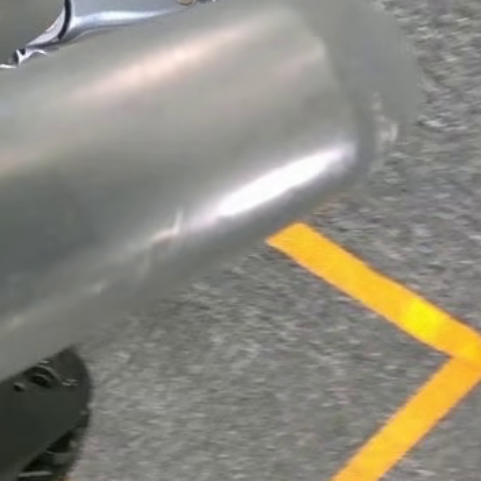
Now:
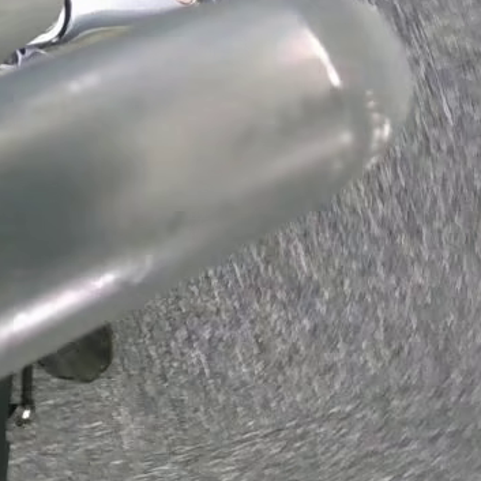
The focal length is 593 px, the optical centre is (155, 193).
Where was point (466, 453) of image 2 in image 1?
out of view
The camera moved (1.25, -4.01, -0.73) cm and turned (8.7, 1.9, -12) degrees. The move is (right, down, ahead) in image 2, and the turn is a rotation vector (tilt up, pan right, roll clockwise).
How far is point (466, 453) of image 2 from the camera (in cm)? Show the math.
In image 1: out of view, so can't triangulate
Estimated depth ≈ 53.8 cm
